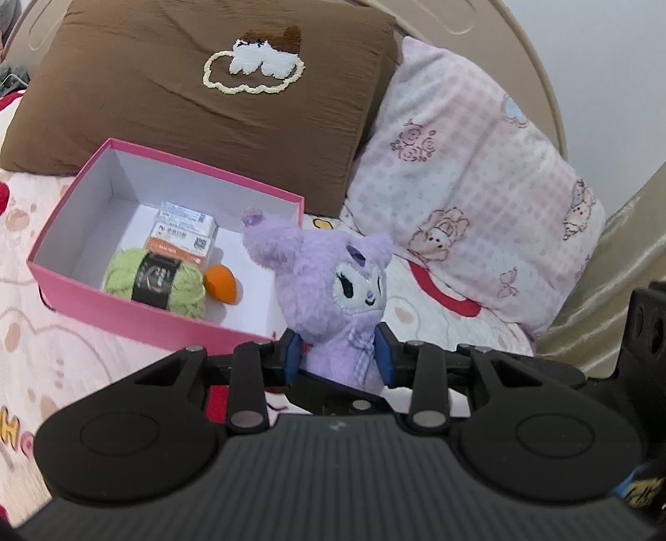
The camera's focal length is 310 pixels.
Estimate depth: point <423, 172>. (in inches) ~20.4 inches
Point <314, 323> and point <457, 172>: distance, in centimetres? ~48.6 centimetres
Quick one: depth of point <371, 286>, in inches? ~5.3 inches
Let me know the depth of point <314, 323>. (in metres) ~0.122 metres
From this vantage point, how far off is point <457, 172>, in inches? ~20.2 inches
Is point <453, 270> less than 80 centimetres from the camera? yes
